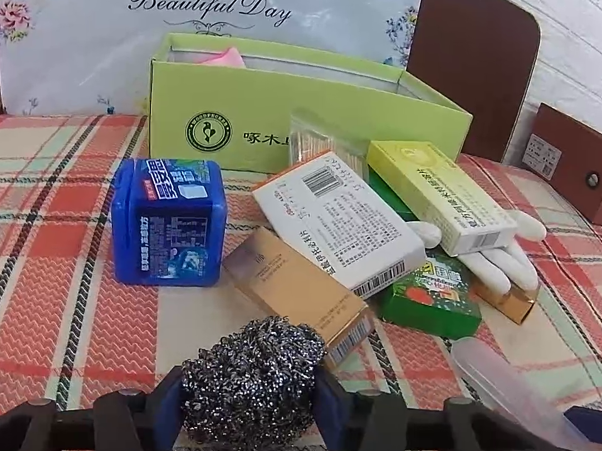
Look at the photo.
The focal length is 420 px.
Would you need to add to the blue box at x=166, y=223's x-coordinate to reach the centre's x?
yes
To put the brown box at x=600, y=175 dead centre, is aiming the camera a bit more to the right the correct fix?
yes
